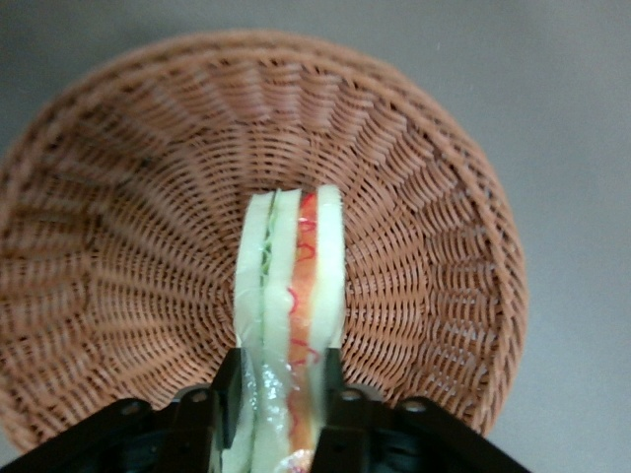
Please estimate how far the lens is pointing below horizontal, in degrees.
83
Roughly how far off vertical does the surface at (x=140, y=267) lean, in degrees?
85
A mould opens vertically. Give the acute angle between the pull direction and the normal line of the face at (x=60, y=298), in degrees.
56
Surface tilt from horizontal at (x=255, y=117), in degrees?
57
